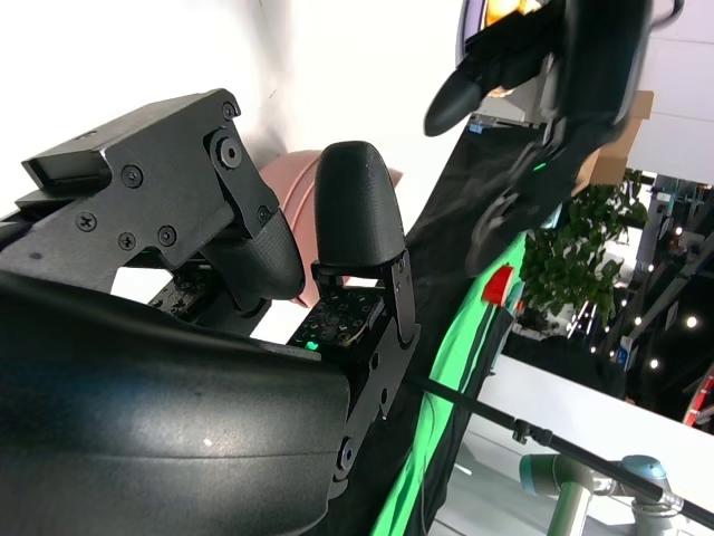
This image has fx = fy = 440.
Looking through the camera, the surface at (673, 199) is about 418.4 cm away.
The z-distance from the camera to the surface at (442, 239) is 96.2 cm.
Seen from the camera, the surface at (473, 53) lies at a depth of 26.4 cm.
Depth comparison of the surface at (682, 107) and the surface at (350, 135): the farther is the surface at (682, 107).
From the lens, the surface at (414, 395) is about 101.7 cm away.
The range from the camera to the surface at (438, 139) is 67.7 cm.
